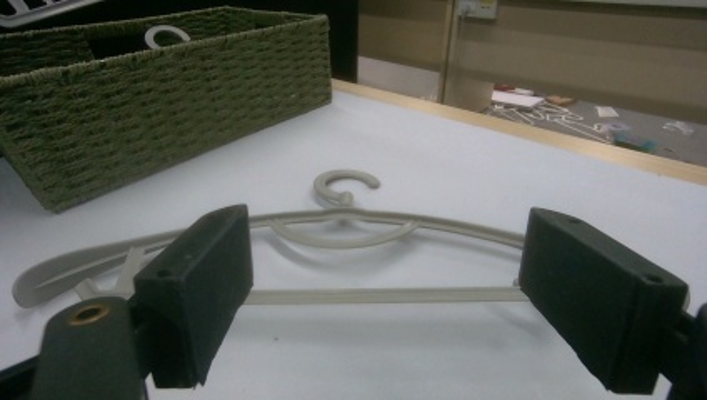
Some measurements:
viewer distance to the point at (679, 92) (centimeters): 127.9
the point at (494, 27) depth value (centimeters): 154.9
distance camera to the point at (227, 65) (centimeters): 40.9
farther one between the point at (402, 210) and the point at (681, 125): point at (681, 125)
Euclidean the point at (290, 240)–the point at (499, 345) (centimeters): 16.4
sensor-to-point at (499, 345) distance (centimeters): 21.6
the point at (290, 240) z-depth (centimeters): 28.7
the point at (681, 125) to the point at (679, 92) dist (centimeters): 83.3
